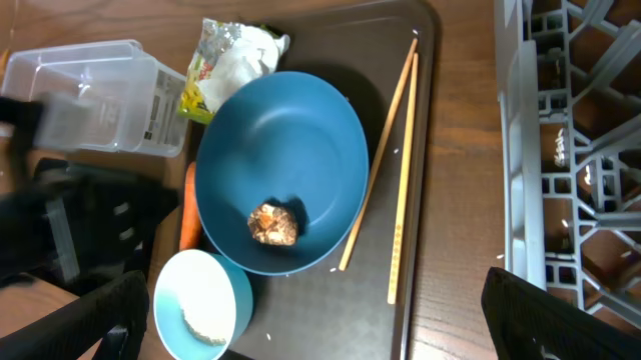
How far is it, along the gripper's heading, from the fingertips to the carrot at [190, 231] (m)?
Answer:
0.262 m
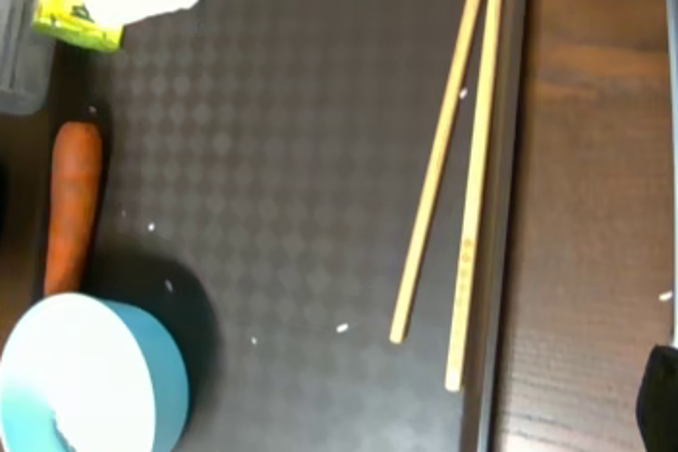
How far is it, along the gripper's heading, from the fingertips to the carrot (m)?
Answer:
0.289 m
